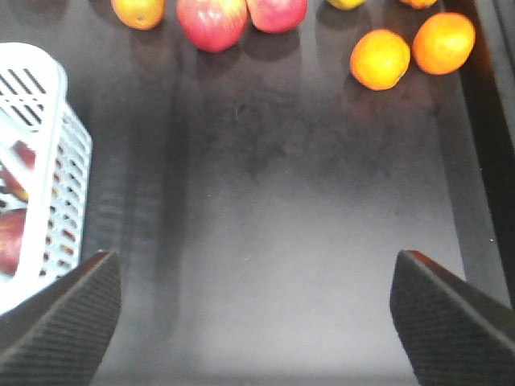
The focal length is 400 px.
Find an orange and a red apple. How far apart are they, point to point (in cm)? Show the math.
Orange: at (444, 40), depth ≈ 50.5 cm
Red apple: at (213, 24), depth ≈ 52.3 cm
Gap in the image plane ≈ 29.2 cm
Depth gap = 52.3 - 50.5 = 1.8 cm
Straight-line distance = sqrt(gap in the image plane^2 + depth gap^2) = sqrt(29.2^2 + 1.8^2) = 29.3 cm
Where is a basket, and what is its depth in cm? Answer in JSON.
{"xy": [58, 215], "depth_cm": 41.2}
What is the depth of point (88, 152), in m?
0.51
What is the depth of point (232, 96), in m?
0.56
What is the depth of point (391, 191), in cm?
50.3
